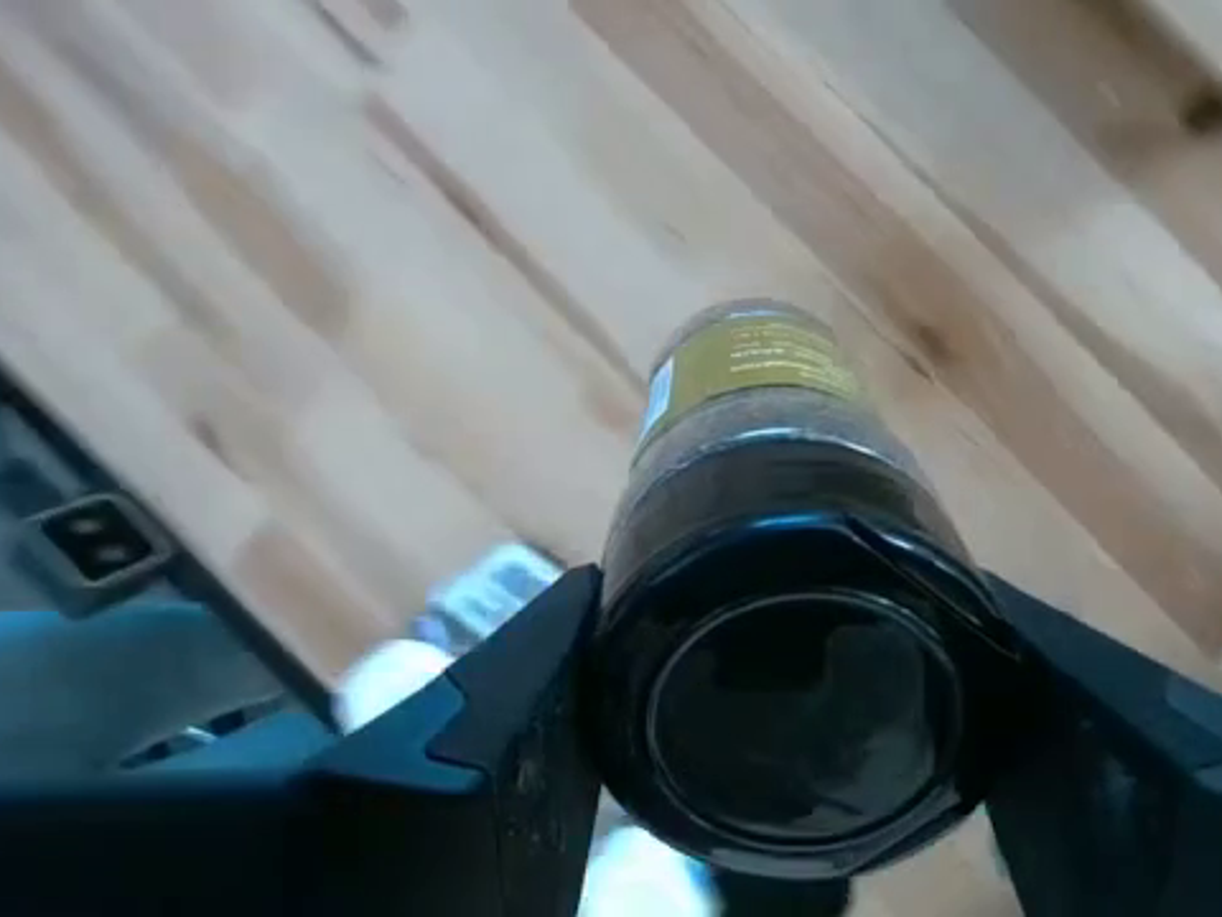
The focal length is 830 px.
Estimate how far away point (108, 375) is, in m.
0.40
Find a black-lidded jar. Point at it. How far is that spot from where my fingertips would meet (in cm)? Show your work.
Where the fingertips would meet: pixel (786, 602), depth ≈ 10.9 cm
Black-lidded jar: pixel (805, 671), depth ≈ 8.3 cm
Forward = object depth - fingertip depth = 8.3 - 10.9 = -2.6 cm
Right of the fingertips ≈ -0.1 cm
Down from the fingertips ≈ 0.3 cm
Distance = √(forward² + right² + down²) = √((-2.6)² + (-0.1)² + 0.3²) = 2.6 cm
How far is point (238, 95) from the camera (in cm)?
34.6
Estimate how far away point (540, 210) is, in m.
0.33
